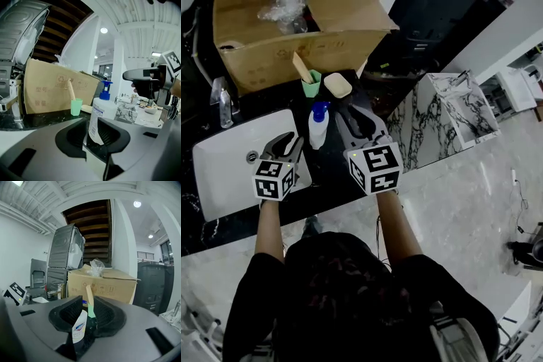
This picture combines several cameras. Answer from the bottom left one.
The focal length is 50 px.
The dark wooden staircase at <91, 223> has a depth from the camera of 52.1 in.
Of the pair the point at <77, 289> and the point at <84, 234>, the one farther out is the point at <84, 234>.
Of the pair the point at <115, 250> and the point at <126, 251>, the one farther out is the point at <115, 250>.
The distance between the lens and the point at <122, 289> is 12.7 in.
